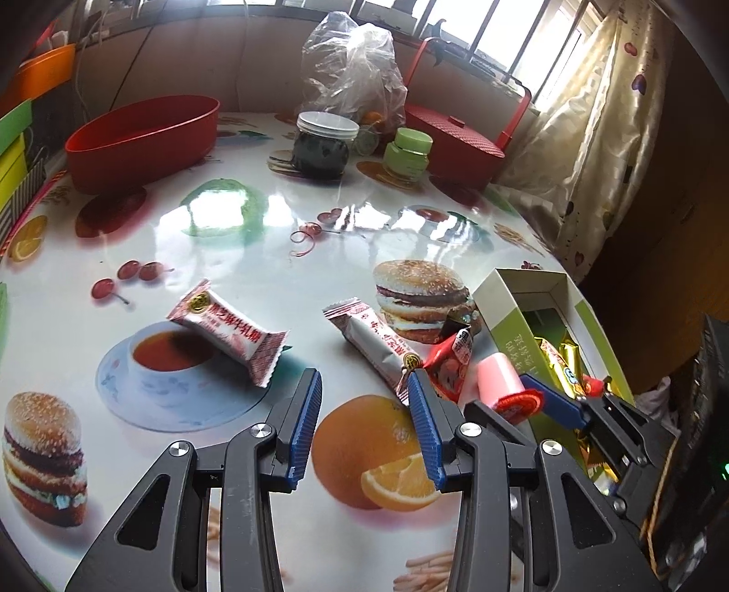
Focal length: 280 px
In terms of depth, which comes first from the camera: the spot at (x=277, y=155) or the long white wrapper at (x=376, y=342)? The long white wrapper at (x=376, y=342).
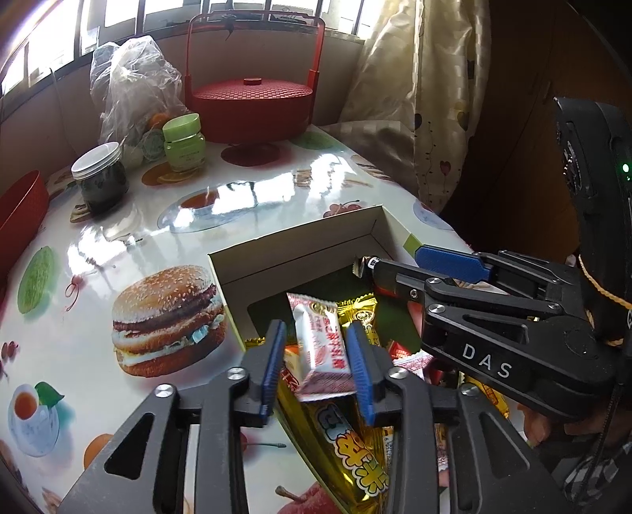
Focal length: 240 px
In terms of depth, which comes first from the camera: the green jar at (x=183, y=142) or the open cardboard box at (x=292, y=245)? The open cardboard box.
